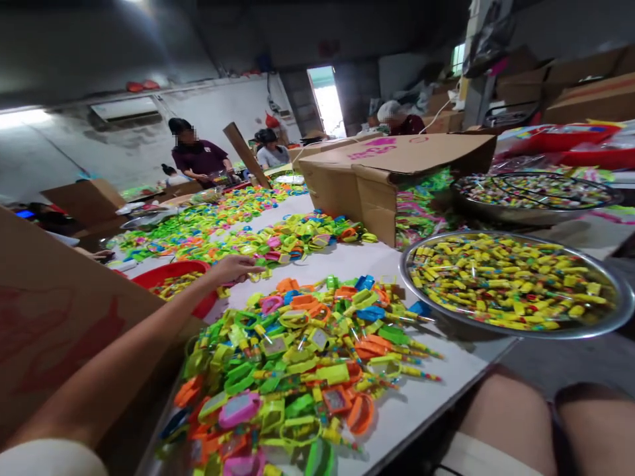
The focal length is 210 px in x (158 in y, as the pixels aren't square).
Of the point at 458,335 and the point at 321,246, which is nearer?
the point at 458,335

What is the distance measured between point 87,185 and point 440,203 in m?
2.840

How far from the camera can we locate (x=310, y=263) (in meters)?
0.728

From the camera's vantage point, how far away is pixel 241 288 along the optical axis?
0.692 meters

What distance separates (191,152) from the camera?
1918 mm

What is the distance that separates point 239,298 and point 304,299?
11.95 inches

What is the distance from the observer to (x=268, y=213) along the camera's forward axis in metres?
1.279

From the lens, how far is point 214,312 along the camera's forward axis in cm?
60.7

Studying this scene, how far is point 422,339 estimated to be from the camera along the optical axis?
1.319 feet

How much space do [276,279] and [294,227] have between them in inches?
10.64

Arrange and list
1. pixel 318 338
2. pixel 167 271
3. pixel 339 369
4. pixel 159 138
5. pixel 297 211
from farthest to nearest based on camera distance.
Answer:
pixel 159 138
pixel 297 211
pixel 167 271
pixel 318 338
pixel 339 369

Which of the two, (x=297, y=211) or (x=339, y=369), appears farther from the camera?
(x=297, y=211)

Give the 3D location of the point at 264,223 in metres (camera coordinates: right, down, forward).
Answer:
(-0.290, -0.102, 1.146)

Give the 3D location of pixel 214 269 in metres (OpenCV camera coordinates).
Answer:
(-0.223, 0.092, 0.452)

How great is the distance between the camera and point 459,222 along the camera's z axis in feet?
2.156

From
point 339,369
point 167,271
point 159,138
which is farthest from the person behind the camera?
point 159,138

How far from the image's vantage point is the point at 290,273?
71.0 cm

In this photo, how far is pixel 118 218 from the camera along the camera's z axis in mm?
2040

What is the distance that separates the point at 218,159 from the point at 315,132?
3.077 meters

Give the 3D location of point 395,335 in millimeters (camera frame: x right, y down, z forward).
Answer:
(148, 243, 385)

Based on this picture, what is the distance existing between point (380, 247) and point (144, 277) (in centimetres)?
85.1

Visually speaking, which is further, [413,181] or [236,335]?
[413,181]

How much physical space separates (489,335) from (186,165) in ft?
8.449
